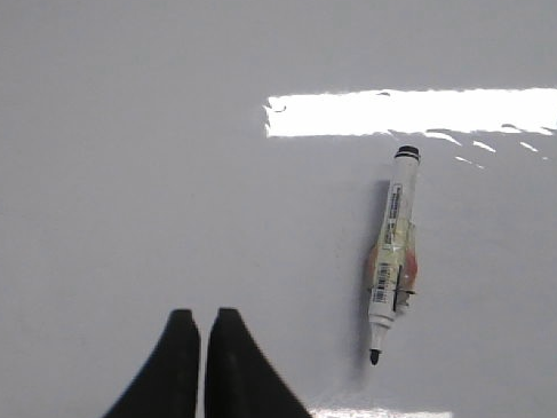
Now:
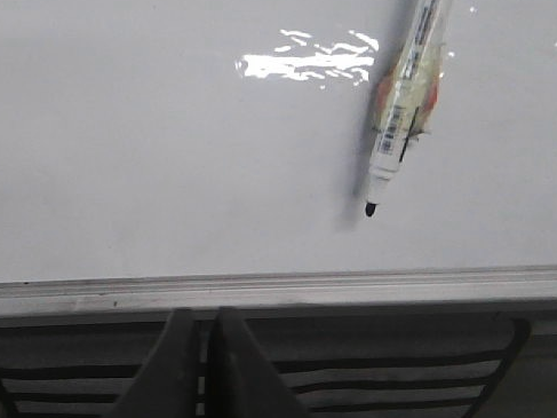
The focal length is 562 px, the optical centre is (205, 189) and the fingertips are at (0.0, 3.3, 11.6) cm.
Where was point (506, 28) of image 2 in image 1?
[461, 223]
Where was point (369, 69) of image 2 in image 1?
[359, 250]
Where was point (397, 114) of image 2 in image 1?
[385, 269]
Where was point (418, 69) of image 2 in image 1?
[395, 235]
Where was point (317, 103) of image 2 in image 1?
[319, 272]
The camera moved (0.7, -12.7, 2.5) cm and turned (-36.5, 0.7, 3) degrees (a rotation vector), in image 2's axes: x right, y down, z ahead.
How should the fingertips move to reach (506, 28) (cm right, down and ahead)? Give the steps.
Match in image 1: (461, 223)
Lens distortion: small
With the camera's turn undone = (461, 223) rotated by (36.5, -0.7, -3) degrees = (494, -193)
Shift in y = -193 - 28 = -221 px
Pixels from centre = -193 - 189 = -382 px
Depth = (focal length * move down - pixels from centre * move ahead) / shift = (562 * (-12.7) - (-382) * 2.5) / (-221) = (-7137.4 - (-955)) / (-221) = -6182.4 / (-221) = 28.0 cm
Right of the camera ≈ 14.8 cm
Down from the camera ≈ -7.9 cm
From the fingertips = (right, down, depth) - fingertips = (14.8, -7.9, 28.0) - (0.0, 3.3, 11.6) = (14.8, -11.2, 16.4) cm
Between the fingers? no
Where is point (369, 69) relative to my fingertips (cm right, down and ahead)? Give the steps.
Match in image 1: (359, 250)
Lens distortion: small
With the camera's turn undone = (359, 250) rotated by (36.5, -0.7, -3) degrees = (368, -149)
Shift in y = -149 - 69 = -218 px
Pixels from centre = -149 - 189 = -338 px
Depth = (focal length * move down - pixels from centre * move ahead) / shift = (562 * (-12.7) - (-338) * 2.5) / (-218) = (-7137.4 - (-845)) / (-218) = -6292.4 / (-218) = 28.9 cm
Right of the camera = (x - centre x) * depth / focal length = (369 - 205) * 28.9 / 562 = 8.4 cm
Down from the camera = (y - centre y) * depth / focal length = (69 - 189) * 28.9 / 562 = -6.2 cm
From the fingertips = (right, down, depth) - fingertips = (8.4, -6.2, 28.9) - (0.0, 3.3, 11.6) = (8.4, -9.5, 17.3) cm
Between the fingers? no
